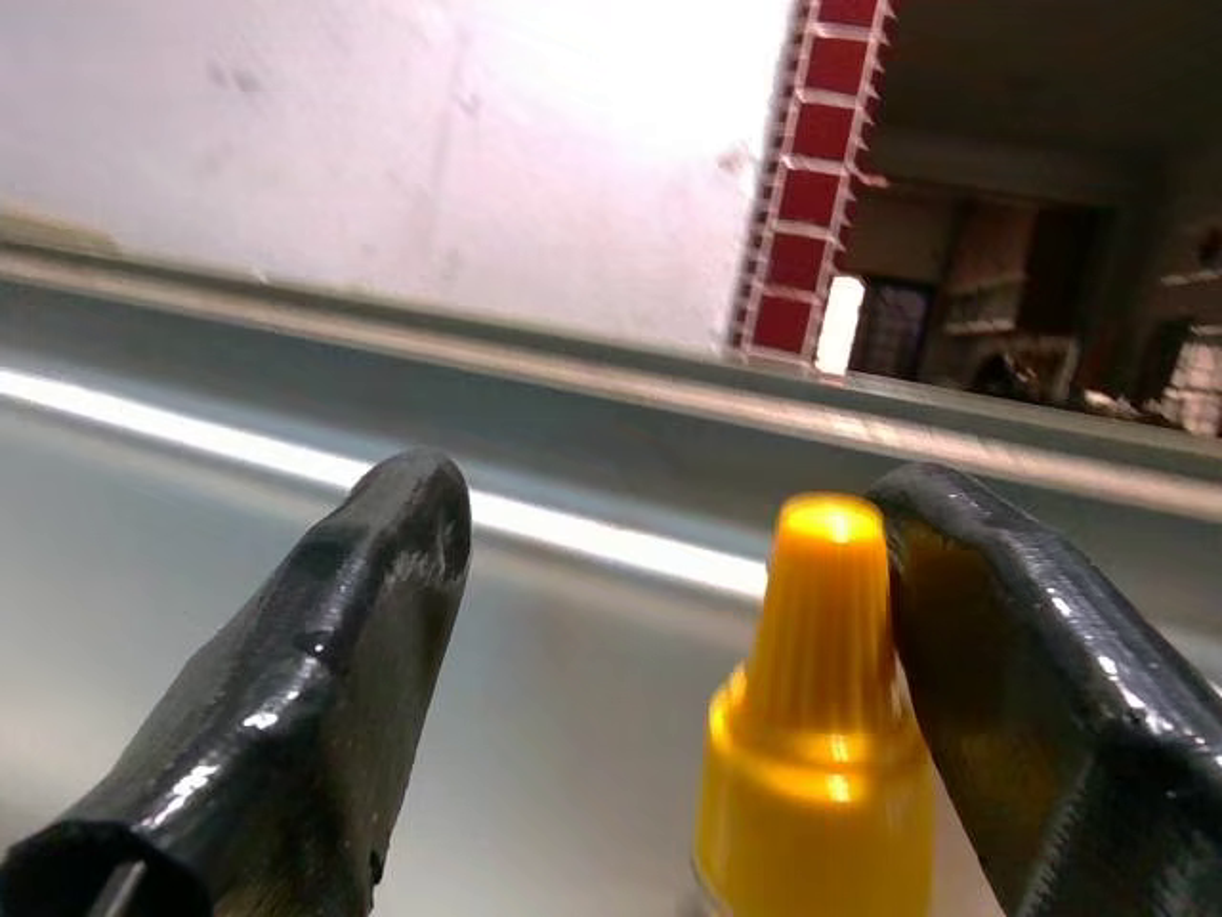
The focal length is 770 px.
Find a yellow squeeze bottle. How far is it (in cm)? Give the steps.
Position in the image: (820, 765)
Opposite edges: (711, 704), (905, 704)
Size in the image = 905 - 711 = 194 px
Real size ≈ 2.2 cm
Distance from the camera = focal length × real size / size in the image = 770 × 2.2 / 194 = 8.7 cm
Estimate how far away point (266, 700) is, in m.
0.06
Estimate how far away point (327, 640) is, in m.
0.06
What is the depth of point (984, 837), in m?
0.07
